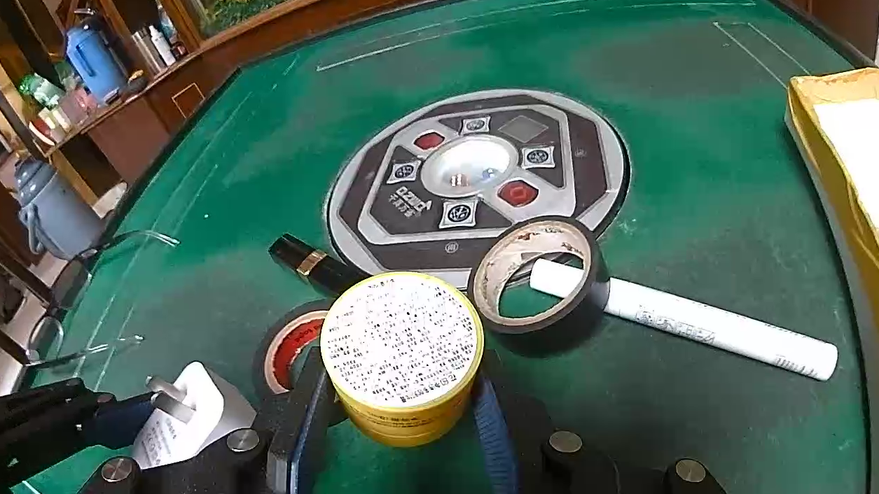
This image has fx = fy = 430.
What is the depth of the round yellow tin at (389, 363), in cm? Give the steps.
Physical span ≈ 3.6 cm
Opposite edges: (335, 388), (481, 324)
Span in pixels = √((481 − 335)² + (388 − 324)²) = 159 px
Depth = focal length × physical span / span in pixels = 430 × 3.6 / 159 = 9.7 cm
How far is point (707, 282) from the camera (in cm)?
15.5
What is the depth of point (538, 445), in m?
0.076
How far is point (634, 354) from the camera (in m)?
0.149
